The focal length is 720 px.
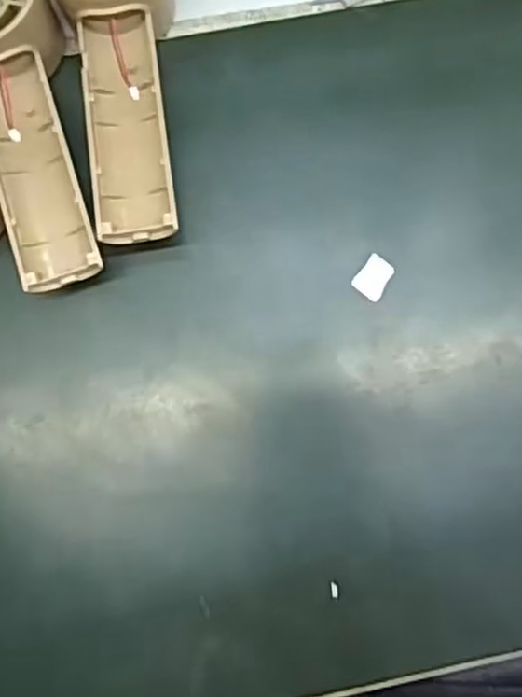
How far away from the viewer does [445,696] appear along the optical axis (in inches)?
20.36

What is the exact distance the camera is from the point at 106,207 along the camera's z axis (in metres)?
0.309

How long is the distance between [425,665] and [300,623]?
0.052m

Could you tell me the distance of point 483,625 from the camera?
0.320 meters

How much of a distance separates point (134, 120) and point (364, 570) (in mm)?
219

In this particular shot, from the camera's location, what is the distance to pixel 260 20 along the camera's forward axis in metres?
0.350

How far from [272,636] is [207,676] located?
0.097 ft

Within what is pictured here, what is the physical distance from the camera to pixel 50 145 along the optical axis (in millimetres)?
318

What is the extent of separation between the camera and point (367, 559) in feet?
1.078

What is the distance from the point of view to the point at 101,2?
0.302 m

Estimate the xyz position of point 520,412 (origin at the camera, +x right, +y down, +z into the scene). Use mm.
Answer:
(116, 27, 333)

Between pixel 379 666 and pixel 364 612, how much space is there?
0.020 meters

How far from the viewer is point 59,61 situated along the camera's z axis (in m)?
0.338

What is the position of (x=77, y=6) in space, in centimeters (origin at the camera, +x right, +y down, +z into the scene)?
(-8.3, -15.4, 30.6)

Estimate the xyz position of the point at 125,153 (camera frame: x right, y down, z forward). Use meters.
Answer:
(-0.061, -0.088, 0.315)

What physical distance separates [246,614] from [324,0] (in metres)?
0.290

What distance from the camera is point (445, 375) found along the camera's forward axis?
1.094 ft

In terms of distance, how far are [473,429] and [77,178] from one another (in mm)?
206
